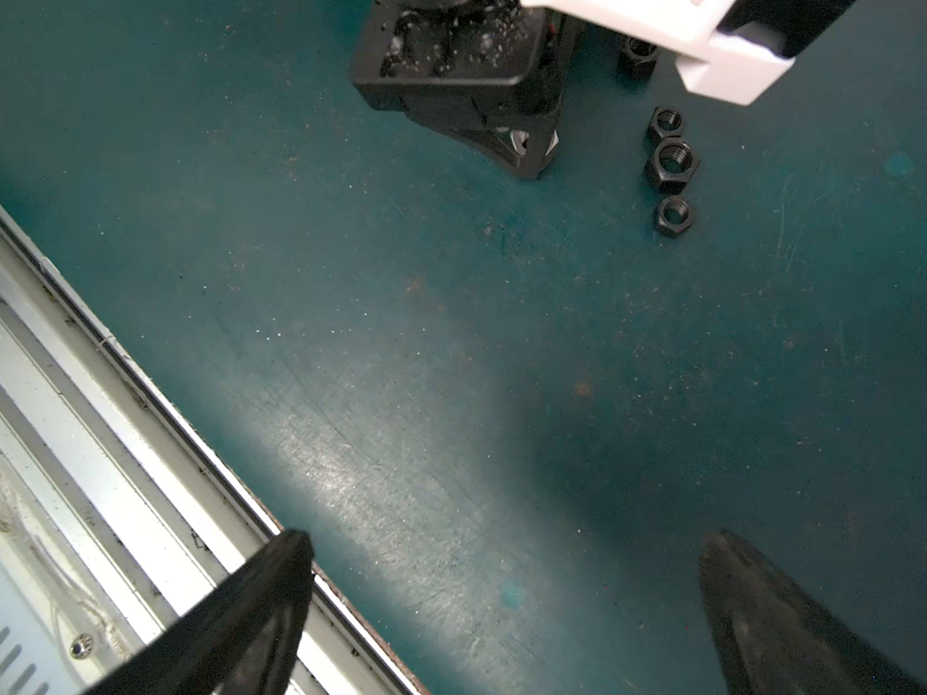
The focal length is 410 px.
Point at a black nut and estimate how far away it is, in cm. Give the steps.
Location: (672, 164)
Endpoints: (656, 189), (686, 142)
Apparent span = √((686 - 656)² + (189 - 142)²) = 56 px
Physical span ≈ 2.9 cm
Distance = focal length · physical span / apparent span = 410 · 2.9 / 56 = 21.2 cm
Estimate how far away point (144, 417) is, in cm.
21.8
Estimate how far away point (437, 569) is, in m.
0.195
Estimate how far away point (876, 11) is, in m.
0.236
